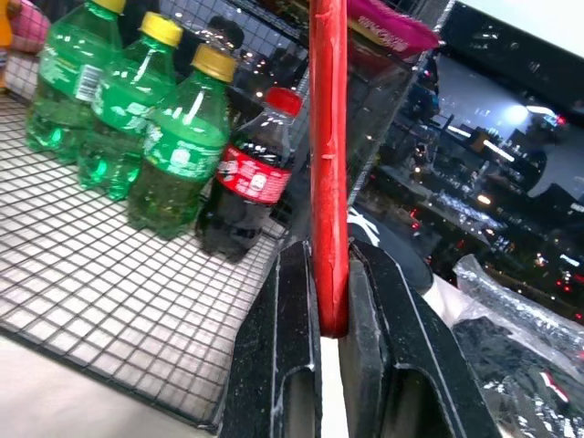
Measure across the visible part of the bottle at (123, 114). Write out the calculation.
Real size ~ 15.6 cm
Edge pixels: (93, 187), (165, 18)
Size in pixels = sqrt((165 - 93)**2 + (187 - 18)**2) = 184 px
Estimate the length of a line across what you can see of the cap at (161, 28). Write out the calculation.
Real size ~ 1.8 cm
Edge pixels: (156, 39), (166, 19)
Size in pixels = sqrt((166 - 156)**2 + (39 - 19)**2) = 22 px
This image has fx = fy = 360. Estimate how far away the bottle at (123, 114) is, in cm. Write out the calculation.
Distance from the camera = focal length * real size / size in pixels = 360 * 15.6 / 184 = 30.5 cm
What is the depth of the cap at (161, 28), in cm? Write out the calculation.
Distance from the camera = focal length * real size / size in pixels = 360 * 1.8 / 22 = 29.5 cm
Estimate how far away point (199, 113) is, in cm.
27.0
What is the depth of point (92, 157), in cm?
31.3
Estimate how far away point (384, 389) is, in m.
0.061
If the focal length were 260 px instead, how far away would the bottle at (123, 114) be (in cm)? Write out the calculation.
Distance from the camera = focal length * real size / size in pixels = 260 * 15.6 / 184 = 22.0 cm
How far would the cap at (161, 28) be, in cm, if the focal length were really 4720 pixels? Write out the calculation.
Distance from the camera = focal length * real size / size in pixels = 4720 * 1.8 / 22 = 386.2 cm
